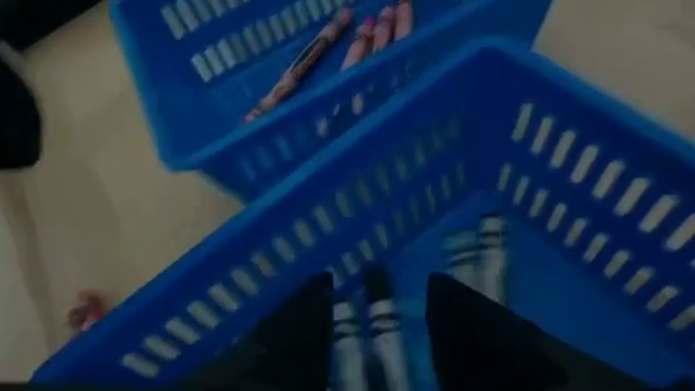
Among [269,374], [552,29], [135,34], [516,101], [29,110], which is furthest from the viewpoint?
[552,29]

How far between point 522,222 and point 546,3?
0.076 m

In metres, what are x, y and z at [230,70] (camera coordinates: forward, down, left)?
(0.229, -0.061, 0.057)

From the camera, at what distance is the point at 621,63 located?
18.6 cm

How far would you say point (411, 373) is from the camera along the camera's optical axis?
0.135 m

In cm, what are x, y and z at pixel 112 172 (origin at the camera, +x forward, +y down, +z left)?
(22.3, -1.1, 11.4)

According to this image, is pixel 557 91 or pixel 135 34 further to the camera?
pixel 135 34

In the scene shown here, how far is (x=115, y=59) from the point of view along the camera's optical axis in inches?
10.81

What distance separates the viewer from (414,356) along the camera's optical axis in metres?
0.139

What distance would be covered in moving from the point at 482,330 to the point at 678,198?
0.064m

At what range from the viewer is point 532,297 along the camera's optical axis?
0.468 ft

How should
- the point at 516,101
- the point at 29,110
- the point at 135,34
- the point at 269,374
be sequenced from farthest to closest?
the point at 135,34, the point at 516,101, the point at 29,110, the point at 269,374

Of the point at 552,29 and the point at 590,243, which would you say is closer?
the point at 590,243

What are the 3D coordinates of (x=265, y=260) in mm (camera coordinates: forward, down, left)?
(127, 18, 23)

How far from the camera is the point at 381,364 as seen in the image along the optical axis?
0.454ft

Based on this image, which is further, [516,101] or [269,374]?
[516,101]

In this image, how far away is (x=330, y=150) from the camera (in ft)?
0.403

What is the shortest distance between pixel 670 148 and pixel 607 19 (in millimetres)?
127

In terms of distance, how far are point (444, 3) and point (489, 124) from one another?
0.103m

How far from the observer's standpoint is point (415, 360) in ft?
0.455

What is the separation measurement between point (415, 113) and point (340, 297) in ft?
0.211

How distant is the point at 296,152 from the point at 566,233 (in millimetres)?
89

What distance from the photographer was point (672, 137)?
0.331 ft
